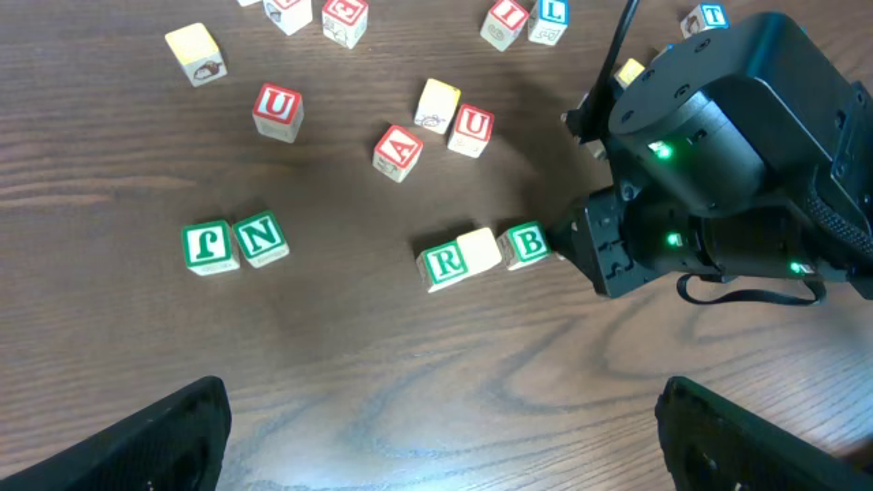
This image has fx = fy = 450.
the picture cube at [277, 113] approach depth from the jaw tips ... 11.0in
the yellow block at [193, 42] distance from lens ... 13.5in
the picture cube at [277, 113] offset above or below gripper aim (wrist camera) ... up 0.5in
the picture cube at [277, 113] left or right of hand ... left
the yellow block at [193, 42] left/right from fingers ... left 7.6in
Wrist image vertical direction from the gripper's centerline for the yellow block at [193, 42] ... up
the pale block at [441, 96] up/down offset (gripper frame) ... up 0.8in
approach-axis distance from fingertips to the pale block at [441, 96] ... 12.7in
